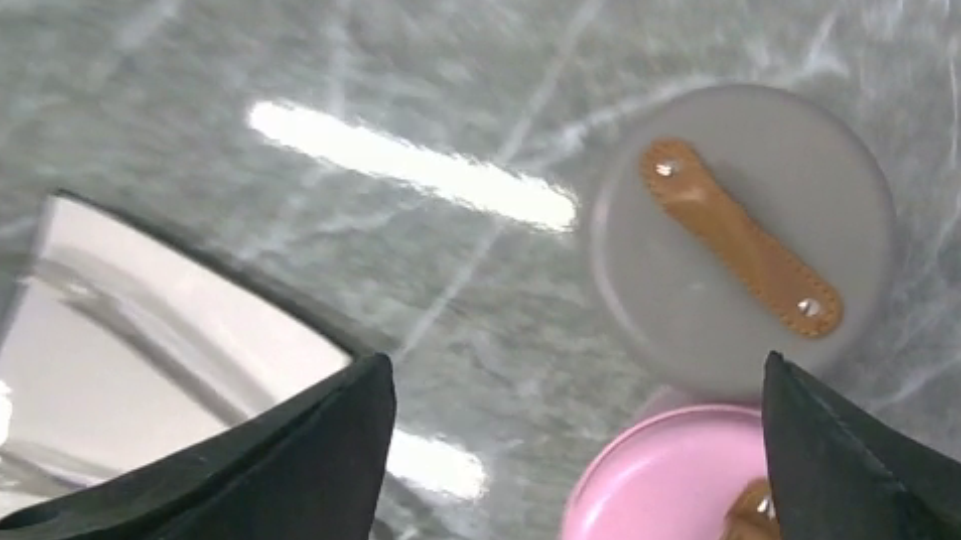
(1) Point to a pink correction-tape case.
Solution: no pink correction-tape case visible
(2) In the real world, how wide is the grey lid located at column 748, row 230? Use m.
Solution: 0.100 metres
